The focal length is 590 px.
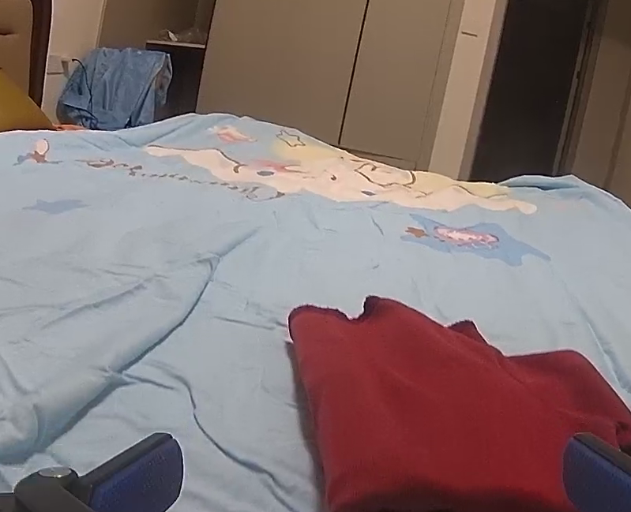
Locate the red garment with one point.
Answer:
[445,431]

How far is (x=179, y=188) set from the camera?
105.8cm

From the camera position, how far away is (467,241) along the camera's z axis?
39.70 inches

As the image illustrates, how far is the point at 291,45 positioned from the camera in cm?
307.9

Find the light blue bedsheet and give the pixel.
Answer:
(50, 289)

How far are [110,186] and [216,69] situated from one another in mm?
2376

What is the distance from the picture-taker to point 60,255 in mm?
610

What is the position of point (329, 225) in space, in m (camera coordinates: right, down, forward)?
(0.023, -0.050, 0.963)

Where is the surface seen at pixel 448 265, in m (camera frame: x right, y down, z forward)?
(0.192, 0.013, 0.844)

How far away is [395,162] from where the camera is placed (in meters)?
3.15

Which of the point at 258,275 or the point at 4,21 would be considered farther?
the point at 4,21

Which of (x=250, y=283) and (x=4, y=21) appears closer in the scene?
(x=250, y=283)

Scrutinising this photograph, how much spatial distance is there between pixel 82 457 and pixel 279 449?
12.6 centimetres

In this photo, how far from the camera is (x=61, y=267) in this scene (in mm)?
576

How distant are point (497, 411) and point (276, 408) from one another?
0.532 ft

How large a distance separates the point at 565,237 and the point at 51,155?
1.06 meters

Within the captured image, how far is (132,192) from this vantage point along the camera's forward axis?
0.97 m

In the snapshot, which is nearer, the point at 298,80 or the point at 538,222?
the point at 538,222

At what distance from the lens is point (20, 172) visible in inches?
37.59
